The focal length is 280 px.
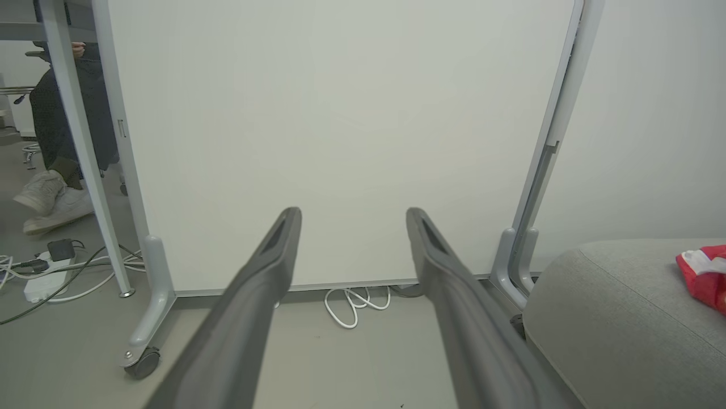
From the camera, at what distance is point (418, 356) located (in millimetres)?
678

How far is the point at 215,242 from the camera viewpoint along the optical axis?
2.249 feet

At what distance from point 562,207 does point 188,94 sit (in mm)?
1027

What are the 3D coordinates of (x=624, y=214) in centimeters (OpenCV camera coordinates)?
(85.5, 5.9, 87.9)

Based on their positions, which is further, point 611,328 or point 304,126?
point 304,126

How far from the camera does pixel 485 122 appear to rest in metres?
0.684

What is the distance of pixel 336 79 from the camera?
1.935 ft

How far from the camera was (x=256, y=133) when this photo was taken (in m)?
0.605

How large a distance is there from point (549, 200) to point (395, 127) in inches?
21.01

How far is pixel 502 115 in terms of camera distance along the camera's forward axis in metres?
0.685

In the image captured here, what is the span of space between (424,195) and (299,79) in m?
0.411

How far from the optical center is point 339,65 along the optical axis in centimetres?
58.0

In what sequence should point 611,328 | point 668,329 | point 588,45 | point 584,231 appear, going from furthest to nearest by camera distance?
point 584,231
point 588,45
point 611,328
point 668,329

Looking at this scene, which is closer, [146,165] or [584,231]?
[146,165]

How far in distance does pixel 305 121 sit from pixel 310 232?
0.918 ft

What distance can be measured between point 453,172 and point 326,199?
1.101 feet

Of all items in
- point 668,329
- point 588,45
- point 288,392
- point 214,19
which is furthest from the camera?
point 588,45

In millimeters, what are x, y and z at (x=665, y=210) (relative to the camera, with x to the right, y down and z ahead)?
(1037, 48, 903)

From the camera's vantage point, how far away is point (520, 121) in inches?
27.54

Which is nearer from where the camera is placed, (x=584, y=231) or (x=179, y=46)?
(x=179, y=46)

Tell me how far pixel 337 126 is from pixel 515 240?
0.655m

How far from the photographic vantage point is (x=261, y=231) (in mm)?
692

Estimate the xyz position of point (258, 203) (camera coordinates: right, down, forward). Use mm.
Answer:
(-252, 16, 665)
